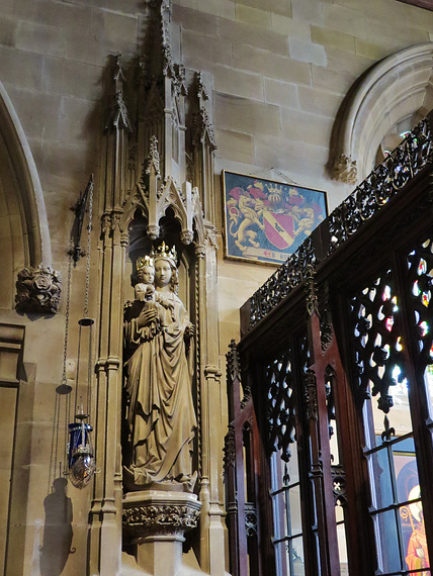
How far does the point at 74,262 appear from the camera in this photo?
9.35m

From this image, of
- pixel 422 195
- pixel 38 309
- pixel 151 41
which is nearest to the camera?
pixel 422 195

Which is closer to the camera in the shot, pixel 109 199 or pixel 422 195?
pixel 422 195

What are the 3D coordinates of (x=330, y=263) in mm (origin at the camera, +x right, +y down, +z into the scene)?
(1082, -235, 7453)

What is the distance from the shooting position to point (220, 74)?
11.4 m

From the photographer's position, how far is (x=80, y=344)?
8.91 m

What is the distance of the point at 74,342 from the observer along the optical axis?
8901 millimetres

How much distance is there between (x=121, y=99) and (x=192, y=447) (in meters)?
4.59

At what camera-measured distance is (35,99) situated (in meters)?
10.2

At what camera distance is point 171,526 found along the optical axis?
801cm

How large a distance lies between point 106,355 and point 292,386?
7.05ft

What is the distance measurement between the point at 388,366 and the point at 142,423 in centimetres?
295

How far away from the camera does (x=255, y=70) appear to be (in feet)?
38.3

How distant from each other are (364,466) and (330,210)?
5005 millimetres

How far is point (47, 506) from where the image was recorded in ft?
26.4

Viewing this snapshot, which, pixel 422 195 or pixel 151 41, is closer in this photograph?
pixel 422 195

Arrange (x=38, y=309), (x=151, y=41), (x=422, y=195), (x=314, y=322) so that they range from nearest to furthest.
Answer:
(x=422, y=195) < (x=314, y=322) < (x=38, y=309) < (x=151, y=41)

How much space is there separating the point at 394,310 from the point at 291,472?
3.60 m

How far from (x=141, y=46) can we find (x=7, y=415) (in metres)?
5.51

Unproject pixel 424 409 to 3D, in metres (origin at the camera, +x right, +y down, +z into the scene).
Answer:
(1.61, 0.94, 6.04)

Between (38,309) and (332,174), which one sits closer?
(38,309)

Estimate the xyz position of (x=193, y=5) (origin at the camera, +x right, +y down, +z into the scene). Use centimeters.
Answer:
(-34, -420, 1174)

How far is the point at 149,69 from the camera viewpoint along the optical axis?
10660 millimetres
